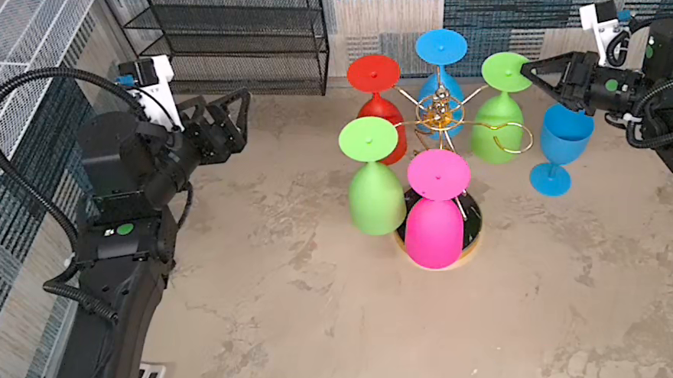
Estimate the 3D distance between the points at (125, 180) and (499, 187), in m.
0.666
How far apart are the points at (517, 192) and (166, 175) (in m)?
0.622
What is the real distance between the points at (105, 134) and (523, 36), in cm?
84.9
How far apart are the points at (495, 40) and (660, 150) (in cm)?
59.2
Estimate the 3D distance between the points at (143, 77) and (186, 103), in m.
0.121
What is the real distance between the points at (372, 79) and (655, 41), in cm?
36.6
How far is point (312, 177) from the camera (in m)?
1.073
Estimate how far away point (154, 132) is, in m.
0.692
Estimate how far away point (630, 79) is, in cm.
72.3
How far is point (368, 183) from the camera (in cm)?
78.3
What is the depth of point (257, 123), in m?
1.158
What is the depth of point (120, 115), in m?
0.587
